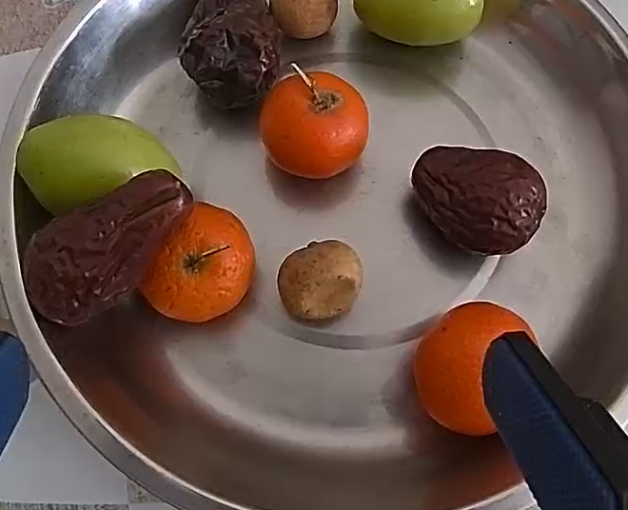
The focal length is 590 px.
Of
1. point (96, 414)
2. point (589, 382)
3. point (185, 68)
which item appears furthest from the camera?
point (185, 68)

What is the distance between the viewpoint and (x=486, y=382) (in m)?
0.112

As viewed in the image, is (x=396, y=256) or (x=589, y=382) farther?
(x=396, y=256)

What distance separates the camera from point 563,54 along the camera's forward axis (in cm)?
20.6

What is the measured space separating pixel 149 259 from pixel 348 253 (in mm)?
59

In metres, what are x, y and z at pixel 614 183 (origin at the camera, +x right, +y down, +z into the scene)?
(0.111, -0.023, 0.194)

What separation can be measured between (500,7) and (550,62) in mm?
30

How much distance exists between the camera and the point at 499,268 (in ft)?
0.642

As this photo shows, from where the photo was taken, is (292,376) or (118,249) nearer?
(118,249)

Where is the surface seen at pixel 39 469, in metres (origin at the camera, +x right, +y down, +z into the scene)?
(-0.088, 0.074, 0.170)

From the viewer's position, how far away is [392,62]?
0.220 meters

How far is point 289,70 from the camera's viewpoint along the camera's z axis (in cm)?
21.7

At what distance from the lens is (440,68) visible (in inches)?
8.64

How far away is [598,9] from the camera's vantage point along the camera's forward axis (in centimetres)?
19.2

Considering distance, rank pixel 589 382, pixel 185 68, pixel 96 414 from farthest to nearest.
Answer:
pixel 185 68 → pixel 589 382 → pixel 96 414

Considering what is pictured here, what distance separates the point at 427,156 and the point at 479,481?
10.3cm

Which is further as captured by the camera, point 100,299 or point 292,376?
point 292,376

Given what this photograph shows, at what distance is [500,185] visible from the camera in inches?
6.74

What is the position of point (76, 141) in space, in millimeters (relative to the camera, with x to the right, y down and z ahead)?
(-71, -33, 163)

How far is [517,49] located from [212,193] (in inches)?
5.27

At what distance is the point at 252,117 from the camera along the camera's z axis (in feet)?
0.694

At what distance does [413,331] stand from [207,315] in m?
0.066

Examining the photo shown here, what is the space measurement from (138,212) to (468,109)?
13.2cm
